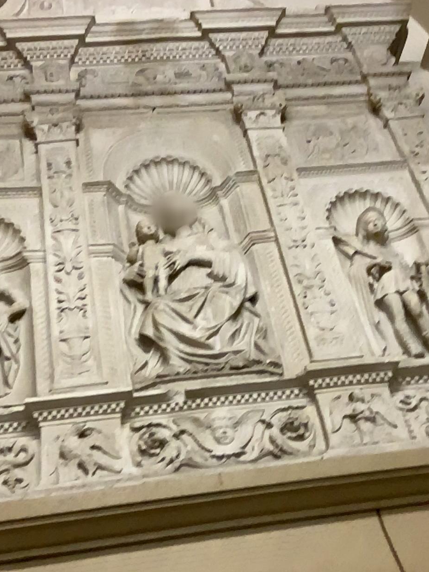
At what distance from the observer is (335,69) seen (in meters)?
3.18

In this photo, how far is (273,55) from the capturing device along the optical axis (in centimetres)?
319

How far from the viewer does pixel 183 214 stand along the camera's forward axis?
2642mm

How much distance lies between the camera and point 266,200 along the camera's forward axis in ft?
8.72

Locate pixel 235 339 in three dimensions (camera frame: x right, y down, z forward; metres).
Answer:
(0.06, 0.17, 2.27)

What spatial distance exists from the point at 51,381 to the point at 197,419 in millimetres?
444

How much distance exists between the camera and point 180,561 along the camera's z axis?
5.76 ft

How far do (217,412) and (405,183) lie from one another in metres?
1.25

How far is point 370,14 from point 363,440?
2.06 m

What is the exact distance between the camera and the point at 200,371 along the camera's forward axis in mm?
2171

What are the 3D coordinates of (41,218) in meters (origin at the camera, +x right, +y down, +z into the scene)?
(-0.59, -0.23, 2.55)

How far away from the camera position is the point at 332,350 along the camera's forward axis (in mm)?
2269

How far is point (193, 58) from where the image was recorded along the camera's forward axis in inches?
124

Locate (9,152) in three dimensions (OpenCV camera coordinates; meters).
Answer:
(-0.76, -0.49, 2.77)

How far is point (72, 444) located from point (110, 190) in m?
1.06

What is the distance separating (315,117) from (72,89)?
975mm

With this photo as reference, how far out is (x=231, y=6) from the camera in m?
3.29

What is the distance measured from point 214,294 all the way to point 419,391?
698 mm
